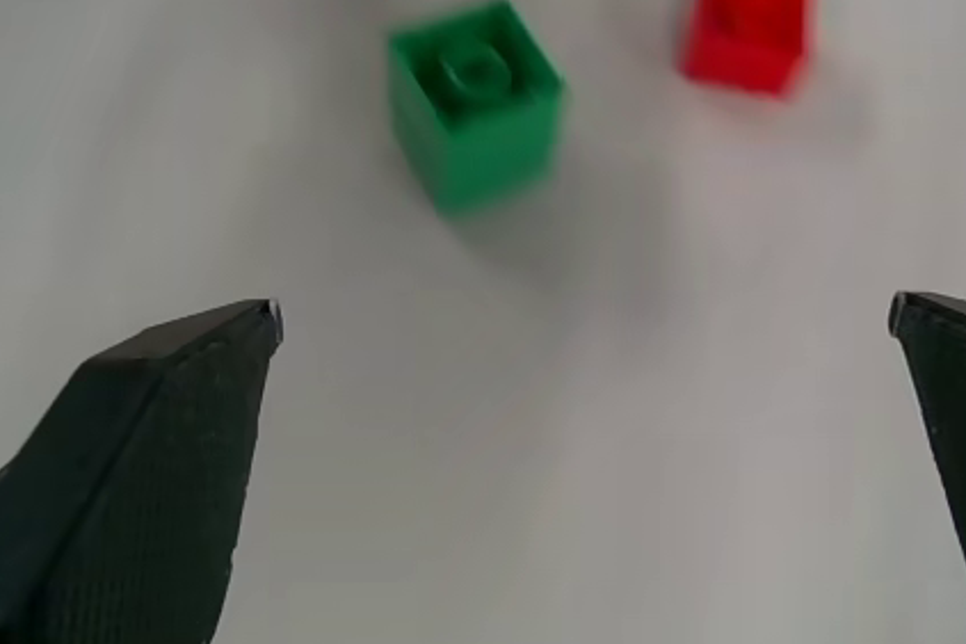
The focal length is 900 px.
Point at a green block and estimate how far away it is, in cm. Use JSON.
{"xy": [478, 94], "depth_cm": 20.6}
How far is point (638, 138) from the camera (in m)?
0.247
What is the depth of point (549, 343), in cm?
21.9
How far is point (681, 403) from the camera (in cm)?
21.2
